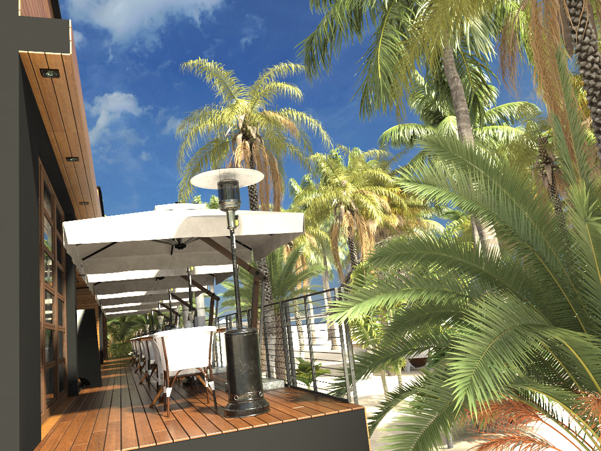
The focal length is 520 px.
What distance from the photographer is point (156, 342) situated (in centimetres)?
514

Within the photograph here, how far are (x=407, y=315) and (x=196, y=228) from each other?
2.87 meters

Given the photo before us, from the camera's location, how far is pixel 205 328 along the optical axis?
5055 millimetres

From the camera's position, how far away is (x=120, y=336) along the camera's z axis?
3151cm

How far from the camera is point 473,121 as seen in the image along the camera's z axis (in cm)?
1502

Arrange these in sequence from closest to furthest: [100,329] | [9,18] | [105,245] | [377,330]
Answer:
[9,18]
[105,245]
[377,330]
[100,329]

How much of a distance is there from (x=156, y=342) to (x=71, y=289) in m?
3.78

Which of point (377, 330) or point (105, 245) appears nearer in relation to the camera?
point (105, 245)

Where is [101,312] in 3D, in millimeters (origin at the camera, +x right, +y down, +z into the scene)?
(-7873, 3813, 20561)

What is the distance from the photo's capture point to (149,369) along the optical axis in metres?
8.06

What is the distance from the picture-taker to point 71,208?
26.9ft

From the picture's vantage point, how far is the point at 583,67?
7.11 metres

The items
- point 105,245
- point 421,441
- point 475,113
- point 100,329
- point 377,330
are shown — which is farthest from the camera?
point 100,329

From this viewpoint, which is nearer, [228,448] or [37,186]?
[228,448]

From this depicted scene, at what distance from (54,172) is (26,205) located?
256 centimetres

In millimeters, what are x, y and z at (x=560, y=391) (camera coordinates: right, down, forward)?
(2009, 1359, 4025)

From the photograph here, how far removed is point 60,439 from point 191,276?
21.3 ft

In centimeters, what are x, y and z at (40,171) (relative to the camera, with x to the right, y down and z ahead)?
(-296, -51, 593)

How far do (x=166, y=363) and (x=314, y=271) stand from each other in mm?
16603

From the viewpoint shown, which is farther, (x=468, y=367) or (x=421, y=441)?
(x=421, y=441)

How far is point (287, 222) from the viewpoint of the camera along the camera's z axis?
555 cm

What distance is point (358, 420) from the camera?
13.8 ft

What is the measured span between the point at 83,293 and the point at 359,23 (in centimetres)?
1446
